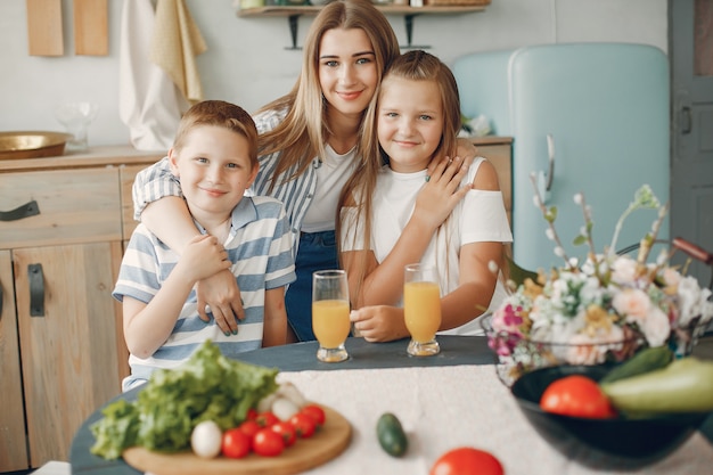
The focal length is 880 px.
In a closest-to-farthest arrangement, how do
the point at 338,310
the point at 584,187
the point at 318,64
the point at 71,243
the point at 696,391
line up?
the point at 696,391 < the point at 338,310 < the point at 318,64 < the point at 71,243 < the point at 584,187

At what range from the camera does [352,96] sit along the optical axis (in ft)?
7.11

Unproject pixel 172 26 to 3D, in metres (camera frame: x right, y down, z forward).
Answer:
(-0.68, -0.78, 3.28)

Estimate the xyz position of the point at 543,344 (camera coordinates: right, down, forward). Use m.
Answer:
(0.24, 0.14, 1.15)

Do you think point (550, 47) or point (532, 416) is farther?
point (550, 47)

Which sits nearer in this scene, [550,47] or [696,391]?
[696,391]

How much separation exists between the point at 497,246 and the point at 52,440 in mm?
1703

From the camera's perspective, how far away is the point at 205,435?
106 centimetres

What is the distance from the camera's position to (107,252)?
290 centimetres

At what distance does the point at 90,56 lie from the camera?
3.38 metres

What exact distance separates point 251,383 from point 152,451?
15 centimetres

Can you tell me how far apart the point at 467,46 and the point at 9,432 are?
7.81ft

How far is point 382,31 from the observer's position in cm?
221

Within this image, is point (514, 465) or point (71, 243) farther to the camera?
point (71, 243)

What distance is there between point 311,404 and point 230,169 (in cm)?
73

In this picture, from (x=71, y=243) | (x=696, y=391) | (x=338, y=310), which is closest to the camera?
(x=696, y=391)

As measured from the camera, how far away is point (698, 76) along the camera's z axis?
4.14 m

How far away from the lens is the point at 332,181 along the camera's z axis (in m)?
2.35

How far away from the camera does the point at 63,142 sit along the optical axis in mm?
3002

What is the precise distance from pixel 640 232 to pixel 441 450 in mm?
2580

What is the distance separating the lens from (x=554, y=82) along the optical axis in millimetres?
3273

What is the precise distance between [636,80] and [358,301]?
188cm

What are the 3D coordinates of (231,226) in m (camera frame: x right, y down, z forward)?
(-0.26, -0.02, 1.86)
